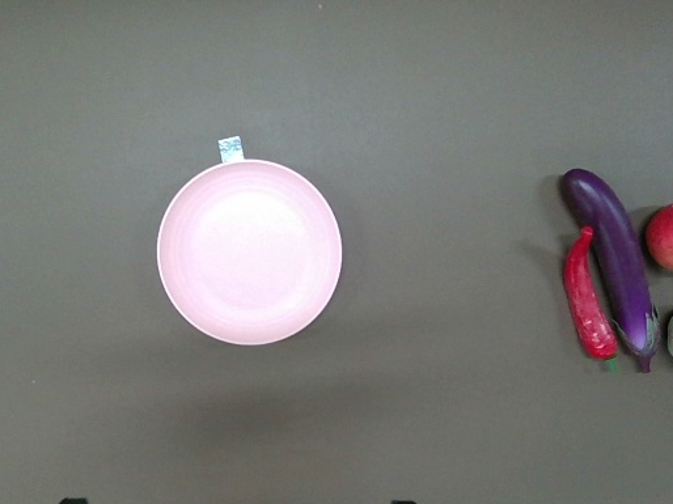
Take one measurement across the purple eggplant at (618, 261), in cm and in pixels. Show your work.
Physical size ≈ 22.1 cm
Edges: (581, 168), (655, 350)
Apparent size = √((655 - 581)² + (350 - 168)²) = 196 px
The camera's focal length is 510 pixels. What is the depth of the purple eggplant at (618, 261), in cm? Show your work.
Distance from the camera = focal length × physical size / apparent size = 510 × 22.1 / 196 = 57.5 cm
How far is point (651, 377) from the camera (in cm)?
59.9
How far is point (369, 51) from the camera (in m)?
0.535
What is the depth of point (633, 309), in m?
0.552
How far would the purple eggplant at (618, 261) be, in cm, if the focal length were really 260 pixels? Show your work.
Distance from the camera = focal length × physical size / apparent size = 260 × 22.1 / 196 = 29.3 cm
